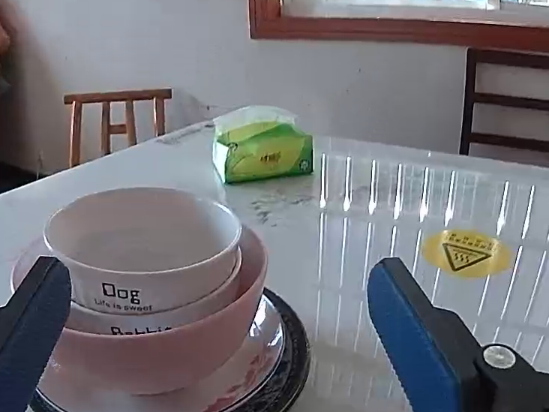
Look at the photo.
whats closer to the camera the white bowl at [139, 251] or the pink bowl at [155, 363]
The pink bowl.

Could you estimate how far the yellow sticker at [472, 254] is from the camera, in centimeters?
41.4 cm.

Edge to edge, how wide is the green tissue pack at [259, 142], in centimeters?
14.2 cm.

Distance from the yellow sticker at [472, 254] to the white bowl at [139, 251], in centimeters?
34.2 cm.

